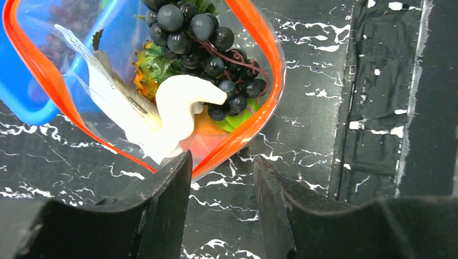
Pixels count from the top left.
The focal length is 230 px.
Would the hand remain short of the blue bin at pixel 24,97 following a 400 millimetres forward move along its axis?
No
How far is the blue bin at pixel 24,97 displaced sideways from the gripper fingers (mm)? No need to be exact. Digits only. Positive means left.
261
